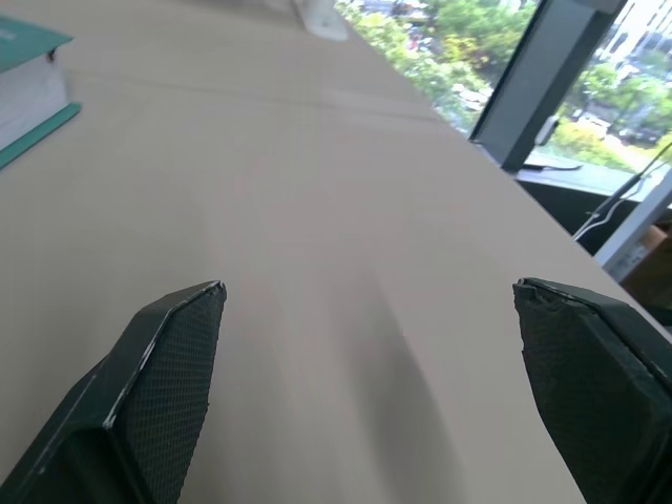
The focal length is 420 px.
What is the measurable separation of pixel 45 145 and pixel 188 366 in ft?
0.480

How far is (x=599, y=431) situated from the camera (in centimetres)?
6.7

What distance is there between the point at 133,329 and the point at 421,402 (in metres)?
0.089

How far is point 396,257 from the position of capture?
17.8 cm

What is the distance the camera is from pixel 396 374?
13.1 cm

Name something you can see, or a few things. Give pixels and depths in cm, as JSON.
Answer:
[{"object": "teal book", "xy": [26, 79], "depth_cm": 16.7}]

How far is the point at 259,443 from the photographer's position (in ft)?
0.329

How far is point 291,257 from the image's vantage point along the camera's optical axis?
0.520ft

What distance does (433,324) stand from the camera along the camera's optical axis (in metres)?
0.152

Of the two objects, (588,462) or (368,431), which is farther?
(368,431)

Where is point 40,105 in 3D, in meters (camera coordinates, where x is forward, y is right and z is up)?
(0.176, -0.127, 0.065)

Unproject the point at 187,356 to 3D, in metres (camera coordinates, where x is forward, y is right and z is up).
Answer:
(0.077, -0.027, -0.019)

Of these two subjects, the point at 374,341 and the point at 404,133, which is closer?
the point at 374,341

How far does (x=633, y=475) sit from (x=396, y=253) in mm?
126

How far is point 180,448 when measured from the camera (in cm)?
7.2

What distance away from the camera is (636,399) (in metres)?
0.060

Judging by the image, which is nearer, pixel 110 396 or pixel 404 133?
pixel 110 396
